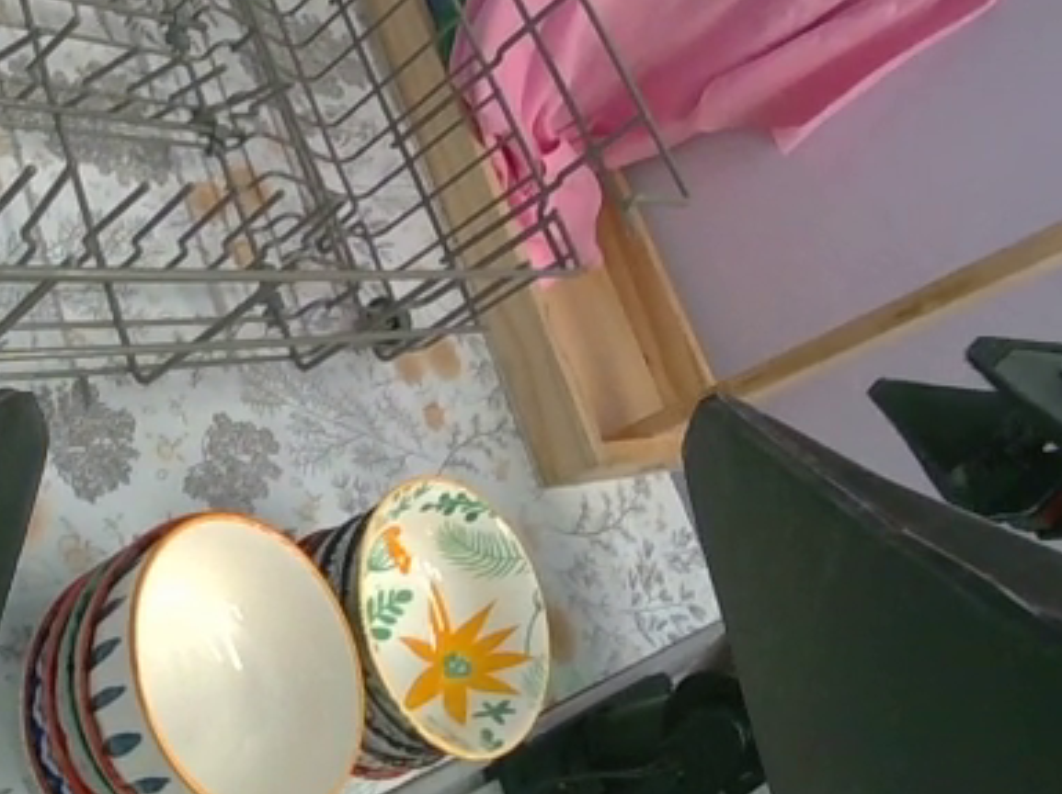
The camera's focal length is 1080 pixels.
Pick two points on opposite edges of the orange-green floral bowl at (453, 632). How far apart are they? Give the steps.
Actual size ≈ 12.3 cm
Edges: (435, 477), (470, 759)
Size in the image = √((470 − 435)² + (759 − 477)²) = 284 px
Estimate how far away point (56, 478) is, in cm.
51.3
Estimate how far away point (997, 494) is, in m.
0.506
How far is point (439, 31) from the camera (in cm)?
88.8
